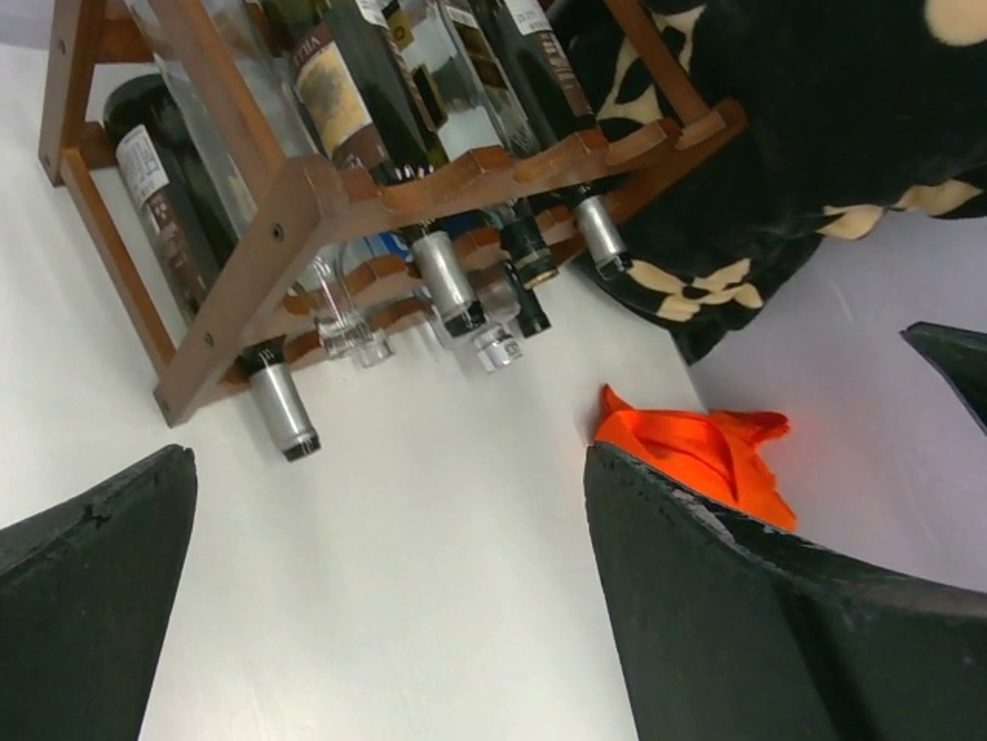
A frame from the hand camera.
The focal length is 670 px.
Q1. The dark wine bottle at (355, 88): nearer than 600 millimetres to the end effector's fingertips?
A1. Yes

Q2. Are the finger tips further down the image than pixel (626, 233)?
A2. Yes

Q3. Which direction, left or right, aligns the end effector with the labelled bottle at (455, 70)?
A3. Right

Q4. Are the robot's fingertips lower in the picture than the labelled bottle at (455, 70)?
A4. Yes

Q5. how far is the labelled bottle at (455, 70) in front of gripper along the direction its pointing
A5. 397 millimetres

